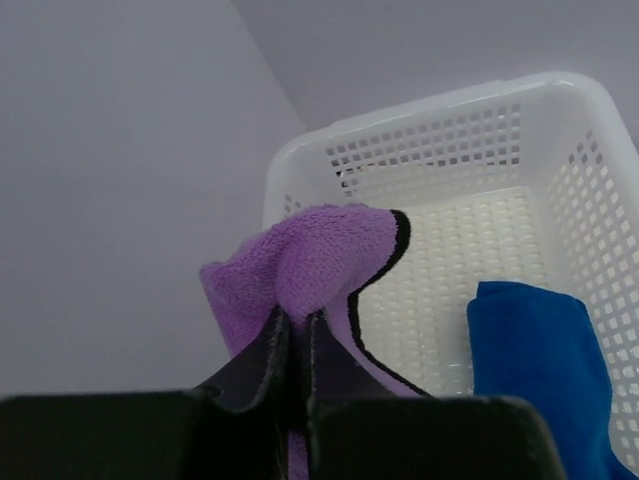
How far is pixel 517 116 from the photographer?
30.6 cm

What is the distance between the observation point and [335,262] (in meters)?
0.129

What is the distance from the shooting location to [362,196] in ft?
1.316

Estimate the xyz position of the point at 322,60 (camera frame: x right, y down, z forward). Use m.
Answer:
(-0.002, -0.146, 0.311)

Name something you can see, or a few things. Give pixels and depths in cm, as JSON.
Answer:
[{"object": "blue towel", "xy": [539, 350], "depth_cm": 25.1}, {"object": "basket", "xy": [439, 105], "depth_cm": 31.0}, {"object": "purple towel", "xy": [319, 250], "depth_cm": 12.8}]

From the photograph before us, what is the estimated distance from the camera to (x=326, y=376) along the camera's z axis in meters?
0.078

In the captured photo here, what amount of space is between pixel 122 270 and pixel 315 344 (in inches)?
6.09

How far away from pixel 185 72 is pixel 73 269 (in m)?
0.138

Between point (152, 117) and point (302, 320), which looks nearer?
point (302, 320)

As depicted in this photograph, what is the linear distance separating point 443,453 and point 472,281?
0.340m

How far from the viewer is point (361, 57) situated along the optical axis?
0.300m

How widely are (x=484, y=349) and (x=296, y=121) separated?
0.869 feet

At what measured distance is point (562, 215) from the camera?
0.312 m

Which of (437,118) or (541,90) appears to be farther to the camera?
(437,118)

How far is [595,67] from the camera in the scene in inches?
10.64

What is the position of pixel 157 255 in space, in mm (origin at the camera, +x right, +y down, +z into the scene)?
(-101, 7, 232)

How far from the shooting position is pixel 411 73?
0.306m

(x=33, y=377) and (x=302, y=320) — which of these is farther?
(x=33, y=377)
